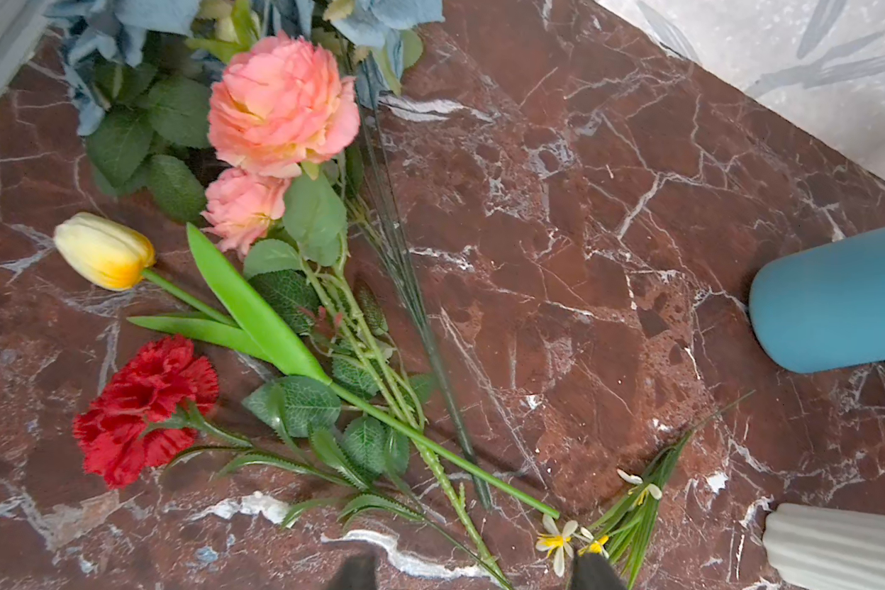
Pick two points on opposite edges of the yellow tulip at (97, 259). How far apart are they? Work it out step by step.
True size ≈ 3.3 cm
Edges: (88, 280), (116, 222)
Size in pixels = √((116 - 88)² + (280 - 222)²) = 64 px
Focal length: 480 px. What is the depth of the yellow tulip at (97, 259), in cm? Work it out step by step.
Distance from the camera = focal length · true size / size in pixels = 480 · 3.3 / 64 = 24.8 cm
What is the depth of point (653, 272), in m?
0.413
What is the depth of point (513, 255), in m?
0.371
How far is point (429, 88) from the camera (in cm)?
37.7
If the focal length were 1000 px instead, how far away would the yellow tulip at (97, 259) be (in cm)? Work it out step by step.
Distance from the camera = focal length · true size / size in pixels = 1000 · 3.3 / 64 = 51.6 cm
